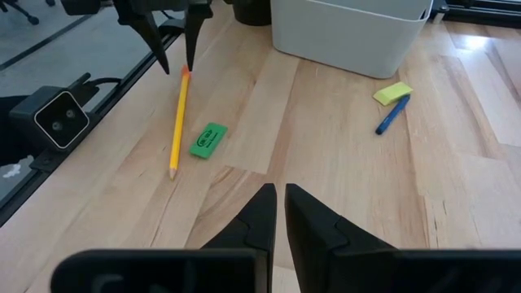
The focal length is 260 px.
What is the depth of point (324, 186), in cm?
24.2
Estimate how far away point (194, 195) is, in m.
0.234
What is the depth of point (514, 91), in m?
0.341
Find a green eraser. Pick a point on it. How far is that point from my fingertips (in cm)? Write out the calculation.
Where the fingertips would meet: at (285, 193), depth ≈ 10.9 cm
Green eraser: at (208, 140), depth ≈ 27.1 cm
Forward = object depth - fingertip depth = 27.1 - 10.9 = 16.2 cm
Right of the fingertips ≈ -6.3 cm
Down from the fingertips ≈ -2.7 cm
Distance = √(forward² + right² + down²) = √(16.2² + (-6.3)² + (-2.7)²) = 17.6 cm
